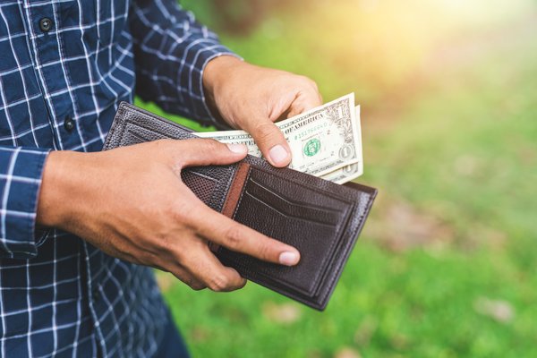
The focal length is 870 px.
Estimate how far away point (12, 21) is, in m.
0.593
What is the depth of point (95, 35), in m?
0.648
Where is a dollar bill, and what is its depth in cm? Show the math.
Location: (312, 138)
Edges: (200, 136), (359, 136)
Size in the image = 359 − 200 = 159 px
Actual size ≈ 12.9 cm
Depth = focal length × actual size ÷ size in the image = 870 × 12.9 ÷ 159 = 70.6 cm
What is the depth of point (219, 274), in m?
0.582
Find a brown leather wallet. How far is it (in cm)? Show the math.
Location: (269, 209)
Edges: (116, 113), (347, 258)
Size in the image = √((347 − 116)² + (258 − 113)²) = 273 px
Actual size ≈ 19.2 cm
Depth = focal length × actual size ÷ size in the image = 870 × 19.2 ÷ 273 = 61.2 cm
